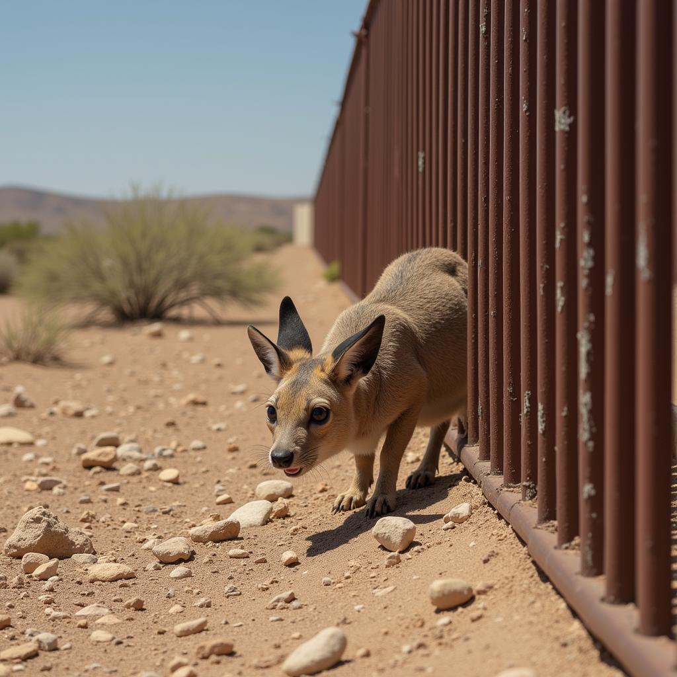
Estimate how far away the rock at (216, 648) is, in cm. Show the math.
Edge pixels: (196, 651), (234, 647)
Real size ≈ 14.1 cm
Size in the image = √((234 - 196)² + (651 - 647)²) = 38 px
Focal length ≈ 910 px
Distance = focal length × real size / size in the image = 910 × 14.1 / 38 = 337.7 cm
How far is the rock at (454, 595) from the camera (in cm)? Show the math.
Edge pixels: (428, 595), (474, 595)
Real size ≈ 16.5 cm
Size in the image = 474 - 428 = 46 px
Distance = focal length × real size / size in the image = 910 × 16.5 / 46 = 326.4 cm
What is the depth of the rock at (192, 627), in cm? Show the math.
Edge pixels: (173, 632), (207, 623)
Real size ≈ 14.3 cm
Size in the image = √((207 - 173)² + (632 - 623)²) = 35 px
Distance = focal length × real size / size in the image = 910 × 14.3 / 35 = 371.8 cm
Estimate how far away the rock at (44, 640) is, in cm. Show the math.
Edge pixels: (33, 641), (58, 641)
Real size ≈ 9.9 cm
Size in the image = 58 - 33 = 25 px
Distance = focal length × real size / size in the image = 910 × 9.9 / 25 = 360.4 cm
